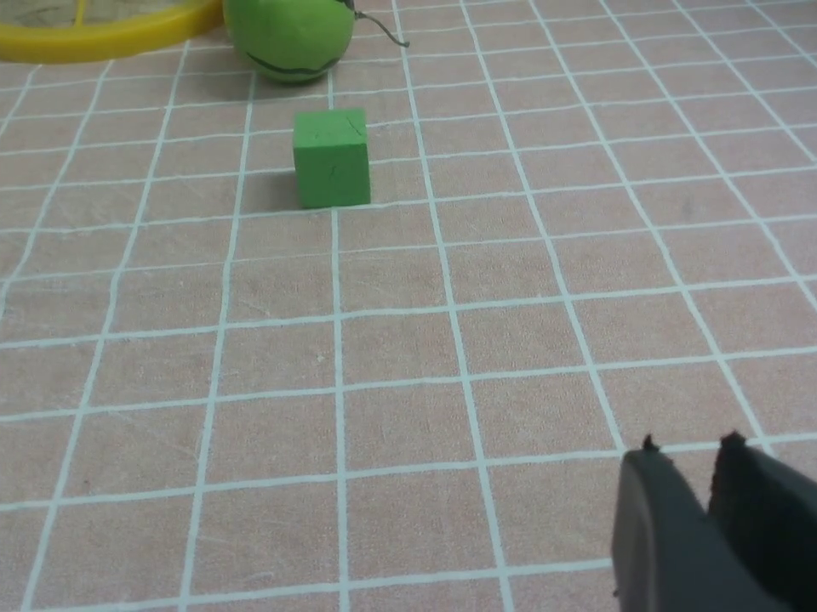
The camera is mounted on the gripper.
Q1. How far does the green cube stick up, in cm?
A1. 3.4 cm

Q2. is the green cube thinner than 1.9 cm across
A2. no

